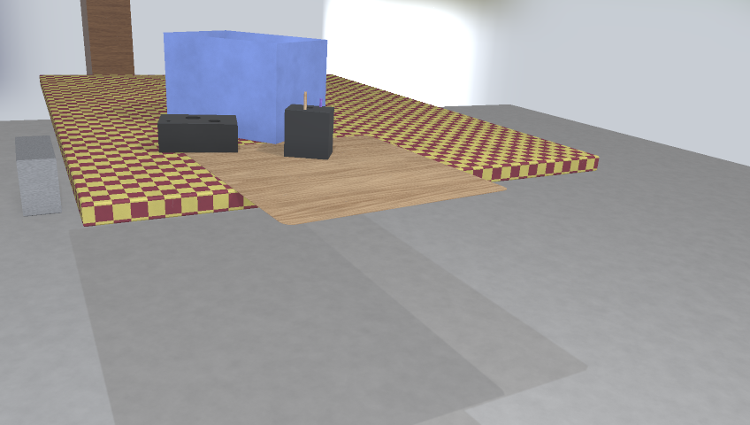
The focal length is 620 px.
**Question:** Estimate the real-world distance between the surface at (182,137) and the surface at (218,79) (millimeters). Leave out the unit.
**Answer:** 166

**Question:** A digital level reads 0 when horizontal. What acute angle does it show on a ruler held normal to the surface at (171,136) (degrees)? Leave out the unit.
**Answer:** 0

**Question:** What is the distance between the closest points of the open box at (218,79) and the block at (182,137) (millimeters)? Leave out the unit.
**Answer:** 30

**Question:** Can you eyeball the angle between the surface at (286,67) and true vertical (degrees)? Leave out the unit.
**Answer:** 0

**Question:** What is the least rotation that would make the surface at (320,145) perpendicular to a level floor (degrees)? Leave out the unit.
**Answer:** 0

